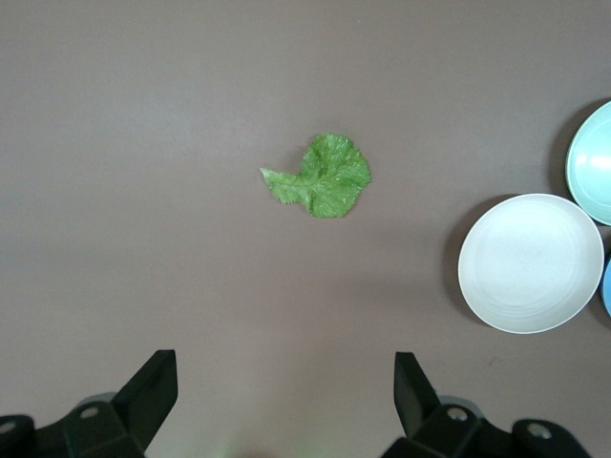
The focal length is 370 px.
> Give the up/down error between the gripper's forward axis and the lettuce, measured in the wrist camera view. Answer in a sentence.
From the hand camera's perspective, the lettuce is offset from the gripper centerline by 117 millimeters up.
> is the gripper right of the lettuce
No
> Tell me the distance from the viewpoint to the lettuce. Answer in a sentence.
From the viewpoint of this photo, the lettuce is 578 millimeters away.
